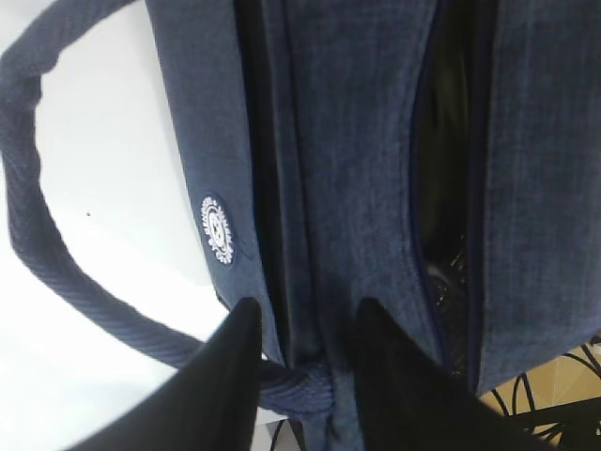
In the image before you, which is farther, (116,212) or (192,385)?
(116,212)

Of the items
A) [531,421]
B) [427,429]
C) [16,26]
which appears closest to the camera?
[427,429]

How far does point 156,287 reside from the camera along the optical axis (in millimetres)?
304

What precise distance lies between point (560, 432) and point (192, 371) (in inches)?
25.12

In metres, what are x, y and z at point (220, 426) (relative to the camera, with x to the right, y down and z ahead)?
(-0.012, 0.031, 0.068)

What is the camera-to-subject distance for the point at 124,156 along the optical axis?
281 millimetres

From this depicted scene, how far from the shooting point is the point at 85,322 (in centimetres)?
29.7

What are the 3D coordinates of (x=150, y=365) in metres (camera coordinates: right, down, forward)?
(-0.101, 0.105, 0.315)

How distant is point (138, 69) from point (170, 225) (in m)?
0.096

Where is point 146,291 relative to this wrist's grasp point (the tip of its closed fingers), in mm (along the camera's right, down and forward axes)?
(-103, 18, 183)

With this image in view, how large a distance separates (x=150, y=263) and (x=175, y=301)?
3.1cm

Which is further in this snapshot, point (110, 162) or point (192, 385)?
point (110, 162)

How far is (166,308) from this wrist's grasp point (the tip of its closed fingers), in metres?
0.213

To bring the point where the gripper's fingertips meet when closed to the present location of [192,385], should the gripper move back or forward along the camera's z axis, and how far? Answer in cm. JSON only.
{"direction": "back", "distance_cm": 4.1}

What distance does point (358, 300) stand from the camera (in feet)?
0.361

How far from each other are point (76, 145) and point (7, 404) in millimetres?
171

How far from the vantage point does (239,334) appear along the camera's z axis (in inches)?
3.80

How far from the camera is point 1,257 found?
0.274m

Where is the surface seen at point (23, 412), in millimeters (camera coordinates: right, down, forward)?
(-177, 129, 298)

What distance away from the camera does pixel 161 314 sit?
0.309 metres

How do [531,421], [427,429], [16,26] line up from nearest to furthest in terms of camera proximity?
[427,429] < [16,26] < [531,421]

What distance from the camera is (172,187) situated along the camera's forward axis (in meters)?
0.293

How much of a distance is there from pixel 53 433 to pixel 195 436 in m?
0.307

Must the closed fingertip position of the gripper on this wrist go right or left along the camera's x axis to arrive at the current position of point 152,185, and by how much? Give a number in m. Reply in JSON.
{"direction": "left", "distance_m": 0.095}

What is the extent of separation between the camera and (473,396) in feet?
0.248

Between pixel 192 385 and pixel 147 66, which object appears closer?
pixel 192 385
